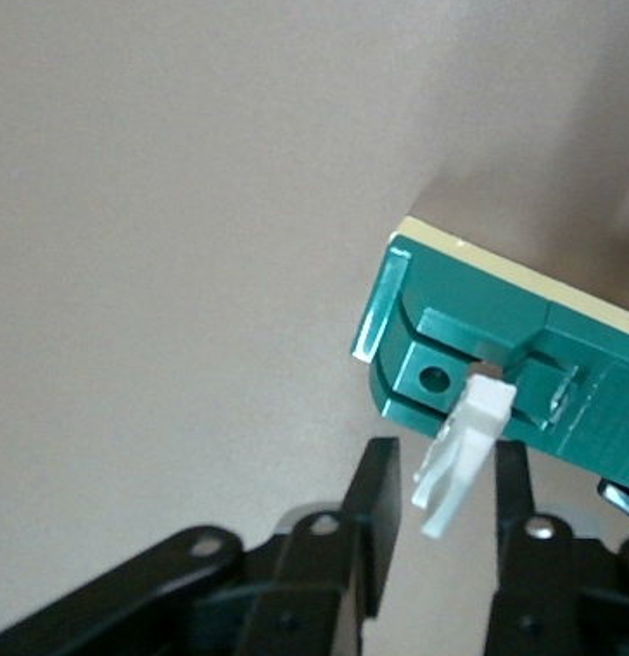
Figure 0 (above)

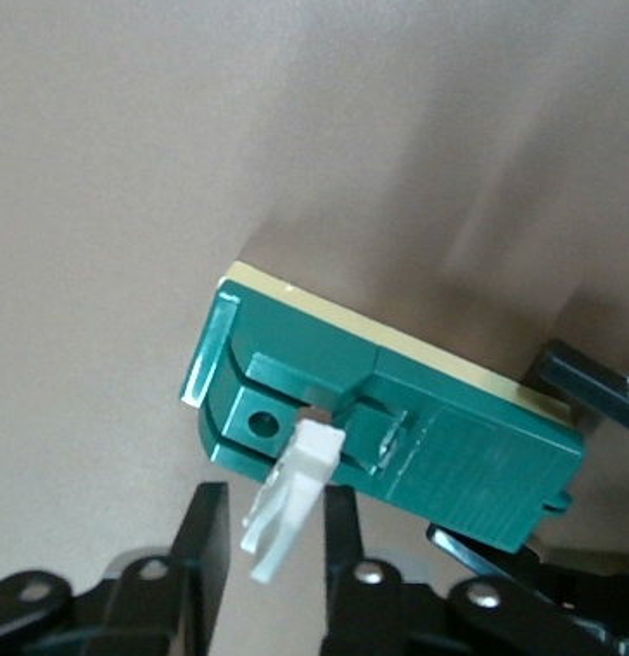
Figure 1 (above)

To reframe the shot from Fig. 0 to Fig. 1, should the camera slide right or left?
Right
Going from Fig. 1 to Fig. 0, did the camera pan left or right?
Left
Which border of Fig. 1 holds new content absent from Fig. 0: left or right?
Right
